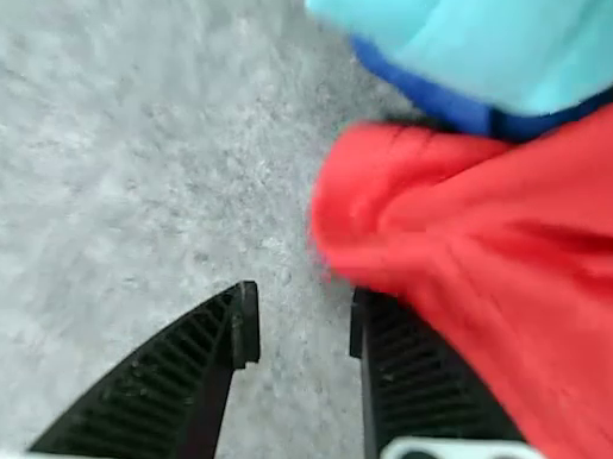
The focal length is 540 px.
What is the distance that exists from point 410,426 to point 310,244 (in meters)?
0.076

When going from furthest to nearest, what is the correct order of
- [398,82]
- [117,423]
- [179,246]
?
1. [179,246]
2. [398,82]
3. [117,423]

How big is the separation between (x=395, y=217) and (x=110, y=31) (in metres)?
0.085

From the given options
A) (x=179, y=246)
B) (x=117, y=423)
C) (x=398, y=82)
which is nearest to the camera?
(x=117, y=423)

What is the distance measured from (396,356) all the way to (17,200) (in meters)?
0.112

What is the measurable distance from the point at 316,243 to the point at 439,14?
8.1cm

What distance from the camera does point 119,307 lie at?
0.160 m

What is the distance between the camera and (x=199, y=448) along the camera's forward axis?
92 mm

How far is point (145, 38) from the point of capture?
133mm

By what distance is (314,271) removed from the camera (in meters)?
0.158

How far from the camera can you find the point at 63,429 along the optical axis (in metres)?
0.082

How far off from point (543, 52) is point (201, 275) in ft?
0.345

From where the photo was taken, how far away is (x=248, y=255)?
0.156 m

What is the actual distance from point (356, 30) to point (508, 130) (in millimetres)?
56

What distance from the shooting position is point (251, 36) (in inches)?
5.26

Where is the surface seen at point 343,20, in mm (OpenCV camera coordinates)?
(6, -35, 90)

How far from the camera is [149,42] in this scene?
5.26 inches

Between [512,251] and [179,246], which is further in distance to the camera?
[179,246]

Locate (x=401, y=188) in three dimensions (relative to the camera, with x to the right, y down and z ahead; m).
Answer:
(0.023, -0.010, 0.133)

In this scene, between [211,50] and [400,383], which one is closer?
[400,383]

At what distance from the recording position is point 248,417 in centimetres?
17.4

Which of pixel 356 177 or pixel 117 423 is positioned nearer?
pixel 117 423

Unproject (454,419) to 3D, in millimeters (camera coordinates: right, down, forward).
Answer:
(23, 30, 88)
